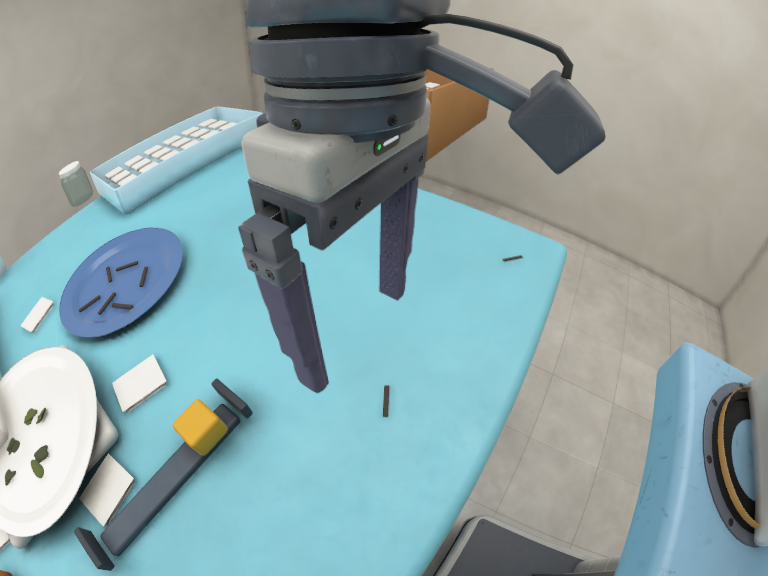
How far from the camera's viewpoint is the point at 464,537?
70.3 centimetres

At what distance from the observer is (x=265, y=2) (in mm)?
80

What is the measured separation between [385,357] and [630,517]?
1.185 meters

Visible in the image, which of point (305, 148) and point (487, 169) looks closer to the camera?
point (305, 148)

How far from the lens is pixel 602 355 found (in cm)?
133.2

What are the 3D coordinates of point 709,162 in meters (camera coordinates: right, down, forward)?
(1.653, -0.637, 1.161)

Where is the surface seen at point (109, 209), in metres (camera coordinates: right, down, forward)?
(-0.755, -0.216, 0.747)

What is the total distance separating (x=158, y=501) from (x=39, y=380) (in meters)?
0.315

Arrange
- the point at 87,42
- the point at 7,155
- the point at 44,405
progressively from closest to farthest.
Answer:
the point at 44,405
the point at 7,155
the point at 87,42

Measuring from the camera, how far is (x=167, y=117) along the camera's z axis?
2052 millimetres

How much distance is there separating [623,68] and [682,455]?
1837 mm

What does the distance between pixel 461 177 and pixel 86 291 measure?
6.814ft

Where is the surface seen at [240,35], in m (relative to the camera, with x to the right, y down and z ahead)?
(-1.168, -2.054, 2.184)

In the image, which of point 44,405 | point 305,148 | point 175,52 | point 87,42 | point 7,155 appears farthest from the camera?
point 175,52

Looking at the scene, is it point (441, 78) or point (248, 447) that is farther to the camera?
point (441, 78)

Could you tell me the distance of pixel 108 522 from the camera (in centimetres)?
27.3

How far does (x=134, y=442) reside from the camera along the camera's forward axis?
35.7 cm

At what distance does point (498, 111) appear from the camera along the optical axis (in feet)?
5.672

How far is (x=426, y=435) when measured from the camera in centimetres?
39.7

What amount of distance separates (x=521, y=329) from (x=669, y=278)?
6.321 ft

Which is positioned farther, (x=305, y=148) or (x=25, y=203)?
(x=25, y=203)

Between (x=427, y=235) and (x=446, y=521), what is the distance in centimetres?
49.1

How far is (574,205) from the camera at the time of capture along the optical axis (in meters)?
1.813
